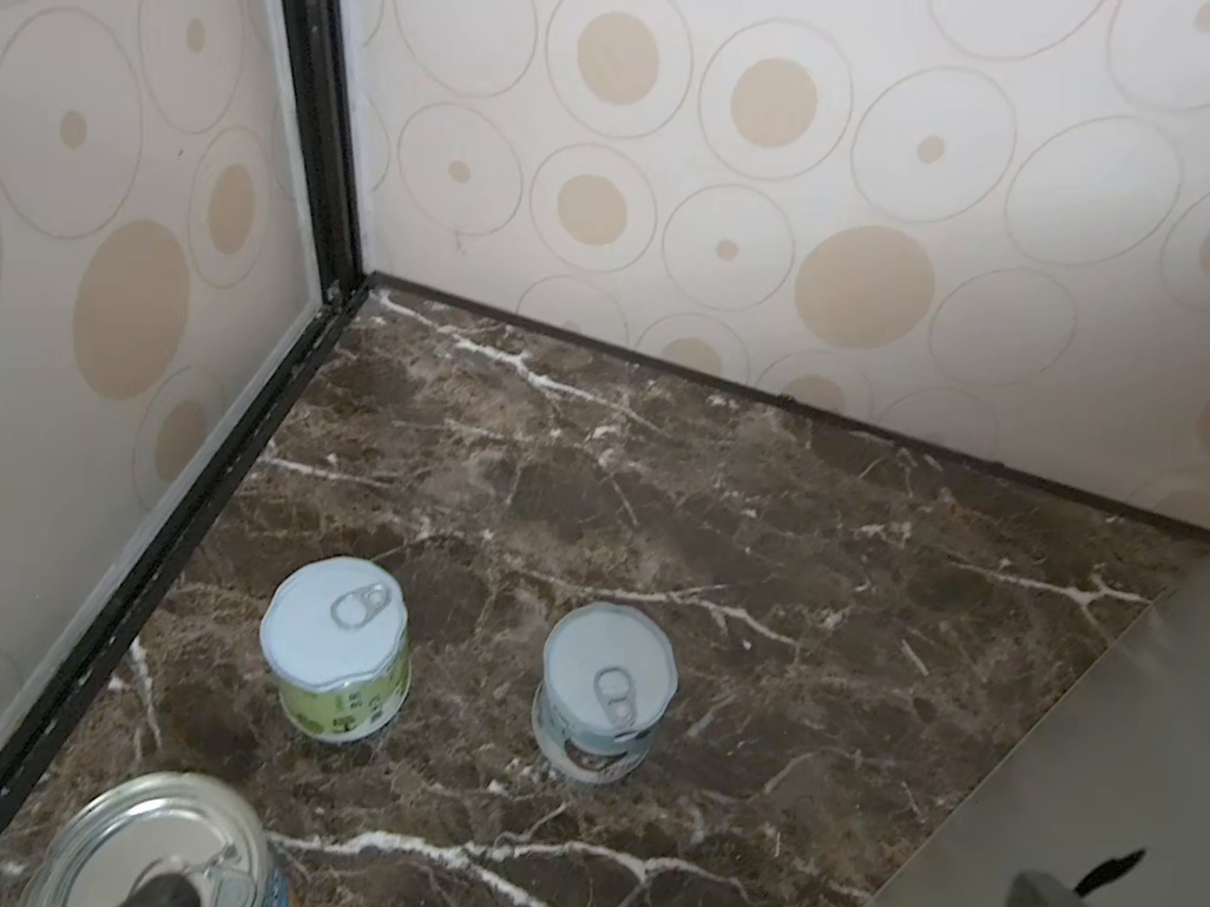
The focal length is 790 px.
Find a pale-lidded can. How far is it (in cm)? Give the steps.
Pixel: (610, 661)
Endpoints: (542, 681), (666, 708)
Size in the image = √((666 − 542)² + (708 − 681)²) = 127 px
True size ≈ 6.8 cm
Distance from the camera = focal length × true size / size in the image = 790 × 6.8 / 127 = 42.3 cm
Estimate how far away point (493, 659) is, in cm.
49.4
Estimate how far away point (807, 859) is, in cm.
45.1
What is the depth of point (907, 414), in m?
0.70
